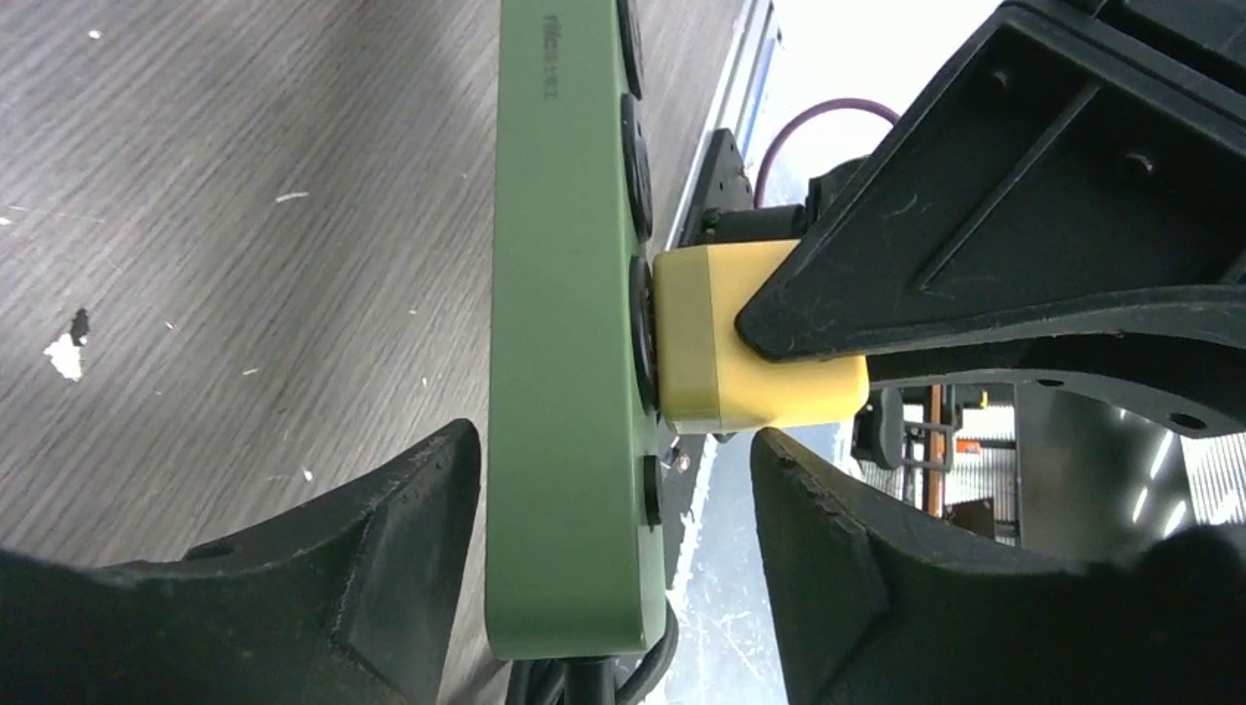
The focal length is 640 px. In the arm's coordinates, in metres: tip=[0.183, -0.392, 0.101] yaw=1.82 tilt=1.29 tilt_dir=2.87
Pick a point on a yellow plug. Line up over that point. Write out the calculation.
Yellow plug: at (729, 392)
Where the gripper would land: (612, 432)
Gap right in the image ~ -0.001 m
Gap up in the image ~ 0.008 m
Image right, in the arm's axes = (cos(yaw), sin(yaw)) = (cos(1.82), sin(1.82)) = (-0.247, 0.969)
Image up, in the arm's axes = (-sin(yaw), cos(yaw)) = (-0.969, -0.247)
Move = gap right * image right + gap up * image up = -0.001 * (-0.247, 0.969) + 0.008 * (-0.969, -0.247) = (-0.008, -0.003) m
New position = tip + move = (0.183, -0.392) + (-0.008, -0.003) = (0.175, -0.395) m
Length of the move = sqrt((-0.008)**2 + (-0.003)**2) = 0.009 m
Lined up already (within 0.02 m)? 0.009 < 0.02, so yes
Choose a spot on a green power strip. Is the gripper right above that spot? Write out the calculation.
Green power strip: at (573, 558)
Where the gripper would land: (612, 432)
Gap right in the image ~ -0.035 m
Gap up in the image ~ -0.022 m
Image right, in the arm's axes = (cos(yaw), sin(yaw)) = (cos(1.82), sin(1.82)) = (-0.247, 0.969)
Image up, in the arm's axes = (-sin(yaw), cos(yaw)) = (-0.969, -0.247)
Move = gap right * image right + gap up * image up = -0.035 * (-0.247, 0.969) + (-0.022) * (-0.969, -0.247) = (0.030, -0.028) m
New position = tip + move = (0.183, -0.392) + (0.030, -0.028) = (0.213, -0.420) m
Length of the move = sqrt(0.030**2 + (-0.028)**2) = 0.041 m
Lined up (within 0.02 m)? 0.041 >= 0.02, so no
